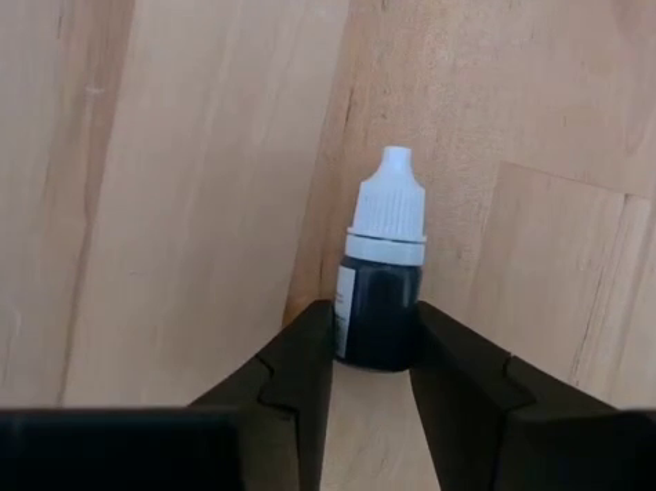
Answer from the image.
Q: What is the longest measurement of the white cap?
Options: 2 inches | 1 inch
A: 1 inch
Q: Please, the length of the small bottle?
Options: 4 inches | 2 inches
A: 2 inches
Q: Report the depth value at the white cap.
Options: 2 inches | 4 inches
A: 4 inches
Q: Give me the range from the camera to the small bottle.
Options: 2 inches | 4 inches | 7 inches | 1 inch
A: 4 inches
